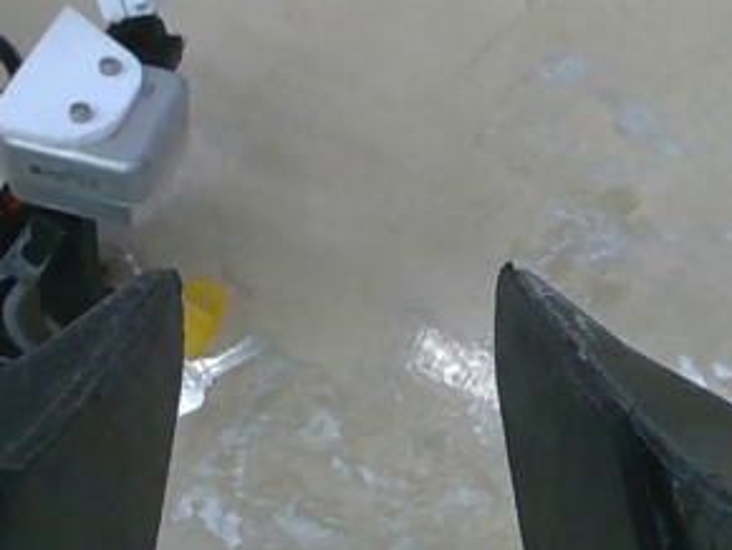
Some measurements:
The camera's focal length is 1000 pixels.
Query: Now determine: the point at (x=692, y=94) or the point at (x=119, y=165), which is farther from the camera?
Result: The point at (x=692, y=94)
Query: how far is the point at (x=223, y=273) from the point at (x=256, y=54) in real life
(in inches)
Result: 4.0 in
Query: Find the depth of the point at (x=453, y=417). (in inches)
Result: 15.5 in
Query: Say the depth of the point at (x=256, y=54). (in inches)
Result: 17.3 in
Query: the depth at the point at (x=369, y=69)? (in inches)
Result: 16.9 in
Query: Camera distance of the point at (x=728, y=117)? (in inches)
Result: 15.8 in
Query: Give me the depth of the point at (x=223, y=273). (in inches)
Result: 16.6 in
